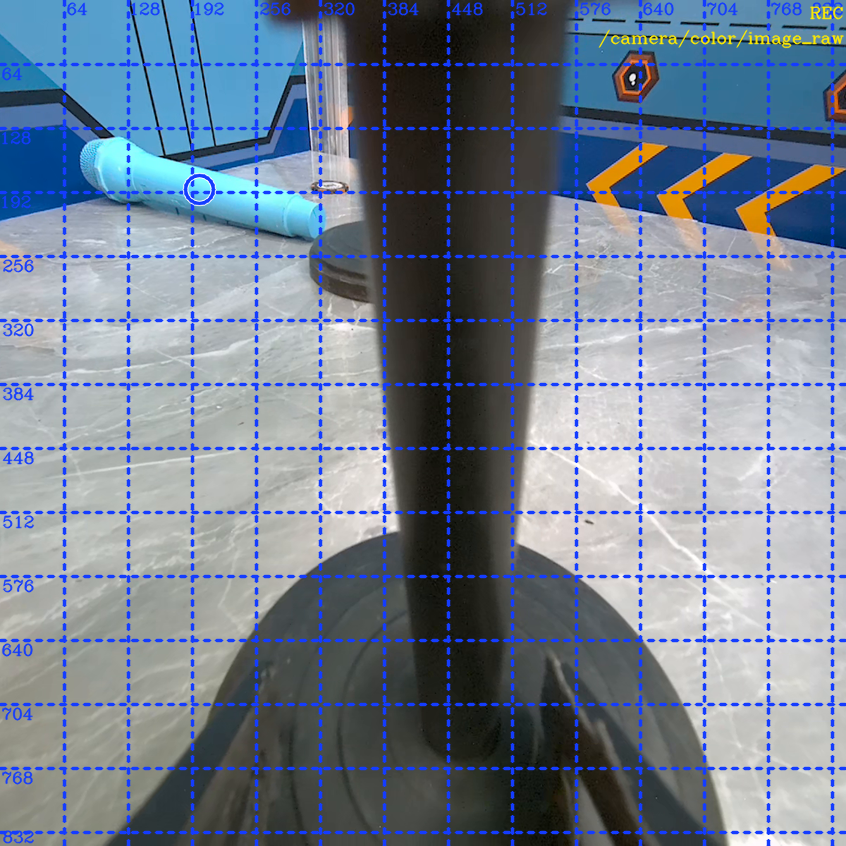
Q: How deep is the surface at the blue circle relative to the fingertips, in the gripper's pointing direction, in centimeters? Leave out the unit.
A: 36.5
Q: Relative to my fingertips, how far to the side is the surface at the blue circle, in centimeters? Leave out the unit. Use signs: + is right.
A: -17.7
